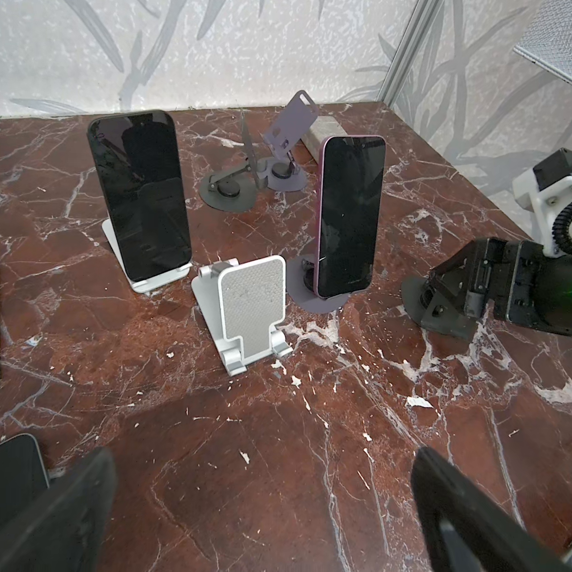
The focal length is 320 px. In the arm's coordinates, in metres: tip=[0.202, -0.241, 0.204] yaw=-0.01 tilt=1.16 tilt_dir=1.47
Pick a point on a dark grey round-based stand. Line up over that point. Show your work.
Dark grey round-based stand: pixel (301, 292)
Going straight down, the gripper lands at: (207, 522)
Offset right in the picture ≈ 0.089 m
Offset up in the picture ≈ 0.215 m
Picture right, in the arm's axes = (cos(yaw), sin(yaw)) = (cos(-0.01), sin(-0.01)) = (1.000, -0.010)
Picture up, in the arm's axes = (-sin(yaw), cos(yaw)) = (0.010, 1.000)
Move = offset right × picture right + offset up × picture up = 0.089 × (1.000, -0.010) + 0.215 × (0.010, 1.000) = (0.091, 0.214) m
New position = tip + move = (0.202, -0.241) + (0.091, 0.214) = (0.293, -0.027) m
Distance to move = √(0.091² + 0.214²) = 0.233 m
Lined up before the move (within 0.02 m)? 0.233 ≥ 0.02, so no
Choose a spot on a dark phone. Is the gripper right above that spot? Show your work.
Dark phone: pixel (133, 139)
Going straight down, the gripper lands at: (207, 522)
Offset right in the picture ≈ -0.098 m
Offset up in the picture ≈ 0.233 m
Picture right, in the arm's axes = (cos(yaw), sin(yaw)) = (cos(-0.01), sin(-0.01)) = (1.000, -0.010)
Picture up, in the arm's axes = (-sin(yaw), cos(yaw)) = (0.010, 1.000)
Move = offset right × picture right + offset up × picture up = -0.098 × (1.000, -0.010) + 0.233 × (0.010, 1.000) = (-0.096, 0.234) m
New position = tip + move = (0.202, -0.241) + (-0.096, 0.234) = (0.106, -0.007) m
Distance to move = √((-0.096)² + 0.234²) = 0.253 m
Lined up (within 0.02 m)? 0.253 ≥ 0.02, so no
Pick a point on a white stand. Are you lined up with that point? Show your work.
White stand: pixel (238, 291)
Going straight down, the gripper lands at: (207, 522)
Offset right in the picture ≈ 0.004 m
Offset up in the picture ≈ 0.147 m
Picture right, in the arm's axes = (cos(yaw), sin(yaw)) = (cos(-0.01), sin(-0.01)) = (1.000, -0.010)
Picture up, in the arm's axes = (-sin(yaw), cos(yaw)) = (0.010, 1.000)
Move = offset right × picture right + offset up × picture up = 0.004 × (1.000, -0.010) + 0.147 × (0.010, 1.000) = (0.005, 0.147) m
New position = tip + move = (0.202, -0.241) + (0.005, 0.147) = (0.207, -0.094) m
Distance to move = √(0.005² + 0.147²) = 0.147 m
Lined up (within 0.02 m)? 0.147 ≥ 0.02, so no
